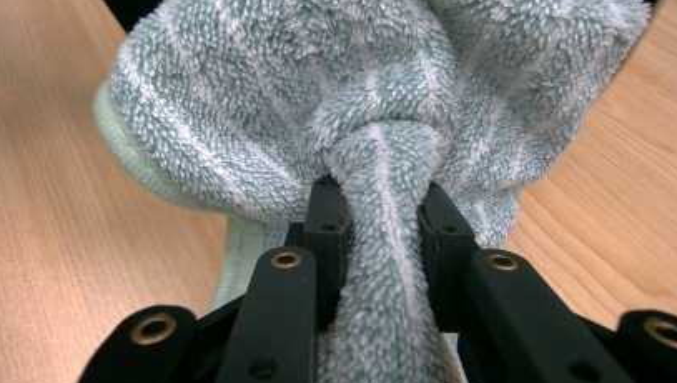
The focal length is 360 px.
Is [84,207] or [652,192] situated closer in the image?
[84,207]

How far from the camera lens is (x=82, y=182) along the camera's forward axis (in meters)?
0.17

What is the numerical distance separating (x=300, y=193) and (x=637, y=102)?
0.27 meters

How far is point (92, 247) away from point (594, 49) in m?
0.19

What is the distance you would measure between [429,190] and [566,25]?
0.166 feet

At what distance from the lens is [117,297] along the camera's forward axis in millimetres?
143

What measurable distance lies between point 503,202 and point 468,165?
0.84 inches

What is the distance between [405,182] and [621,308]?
0.14 metres

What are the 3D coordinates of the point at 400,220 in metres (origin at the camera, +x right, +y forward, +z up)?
(0.015, 0.085, -0.007)

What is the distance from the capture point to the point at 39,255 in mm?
148

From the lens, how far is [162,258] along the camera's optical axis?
0.503 ft

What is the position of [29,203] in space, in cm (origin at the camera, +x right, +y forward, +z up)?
(-13.7, 16.0, -0.6)

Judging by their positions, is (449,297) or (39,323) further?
(39,323)

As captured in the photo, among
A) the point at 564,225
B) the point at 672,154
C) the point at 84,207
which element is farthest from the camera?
the point at 672,154

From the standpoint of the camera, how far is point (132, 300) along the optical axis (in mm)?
143

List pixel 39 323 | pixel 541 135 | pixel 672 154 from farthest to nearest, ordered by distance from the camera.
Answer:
pixel 672 154 → pixel 39 323 → pixel 541 135

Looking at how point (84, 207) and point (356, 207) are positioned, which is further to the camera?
point (84, 207)

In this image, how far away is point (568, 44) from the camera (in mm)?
86

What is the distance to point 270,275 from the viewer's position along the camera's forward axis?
69 mm

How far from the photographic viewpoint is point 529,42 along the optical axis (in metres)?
0.09

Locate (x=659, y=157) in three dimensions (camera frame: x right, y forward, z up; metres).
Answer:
(0.200, 0.220, 0.021)

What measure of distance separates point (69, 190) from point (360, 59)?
0.499 ft

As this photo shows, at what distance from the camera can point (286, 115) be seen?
0.10m
